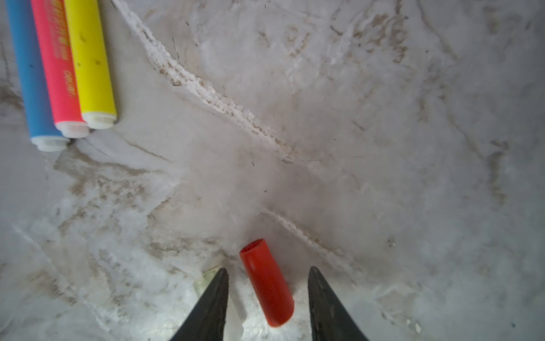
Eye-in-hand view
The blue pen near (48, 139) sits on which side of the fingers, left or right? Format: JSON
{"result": "left"}

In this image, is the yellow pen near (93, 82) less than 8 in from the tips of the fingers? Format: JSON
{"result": true}

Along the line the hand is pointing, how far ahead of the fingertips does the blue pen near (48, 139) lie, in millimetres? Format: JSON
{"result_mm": 44}

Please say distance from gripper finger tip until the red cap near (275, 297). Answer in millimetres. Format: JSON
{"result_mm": 13}

